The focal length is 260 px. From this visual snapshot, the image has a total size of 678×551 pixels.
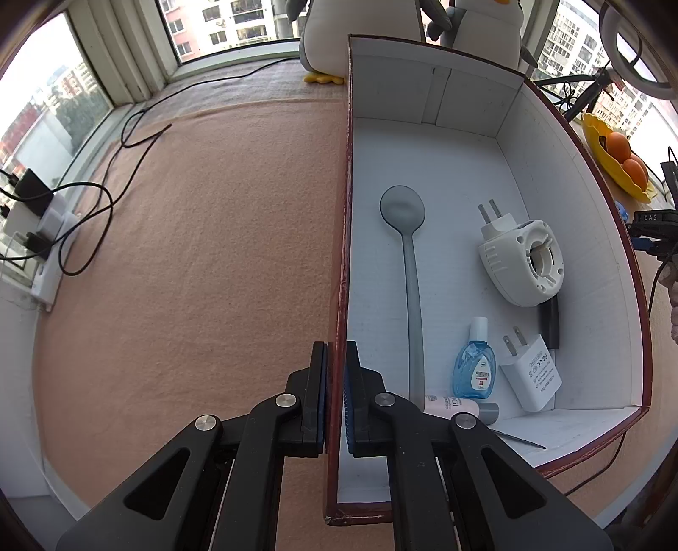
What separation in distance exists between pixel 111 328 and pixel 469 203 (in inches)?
13.78

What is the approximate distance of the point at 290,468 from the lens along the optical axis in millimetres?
141

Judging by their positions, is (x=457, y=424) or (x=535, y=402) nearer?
(x=457, y=424)

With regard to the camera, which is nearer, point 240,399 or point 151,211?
point 240,399

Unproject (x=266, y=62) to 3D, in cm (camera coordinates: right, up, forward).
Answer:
(-12.0, 39.1, 33.0)

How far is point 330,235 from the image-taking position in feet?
0.651

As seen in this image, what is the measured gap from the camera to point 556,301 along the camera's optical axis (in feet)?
0.521

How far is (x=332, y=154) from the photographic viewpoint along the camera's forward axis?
0.230 meters

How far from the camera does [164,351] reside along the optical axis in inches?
6.64

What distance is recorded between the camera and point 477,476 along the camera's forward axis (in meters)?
0.044

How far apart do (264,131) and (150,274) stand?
19.1cm

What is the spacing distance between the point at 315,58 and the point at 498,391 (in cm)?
42.7

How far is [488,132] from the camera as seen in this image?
0.784ft

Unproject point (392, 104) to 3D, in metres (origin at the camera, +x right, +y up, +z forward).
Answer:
(0.063, 0.192, 0.229)

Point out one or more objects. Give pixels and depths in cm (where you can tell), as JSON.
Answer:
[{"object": "grey spoon", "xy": [409, 263], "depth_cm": 18.8}, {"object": "white box", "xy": [344, 237]}, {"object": "white charger", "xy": [531, 371], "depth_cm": 13.5}, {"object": "power strip", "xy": [46, 281]}, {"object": "blue dropper bottle", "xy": [474, 365], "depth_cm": 14.5}]

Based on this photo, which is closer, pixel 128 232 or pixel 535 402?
pixel 535 402

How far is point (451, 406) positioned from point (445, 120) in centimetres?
28.6

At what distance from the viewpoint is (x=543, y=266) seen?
0.145m
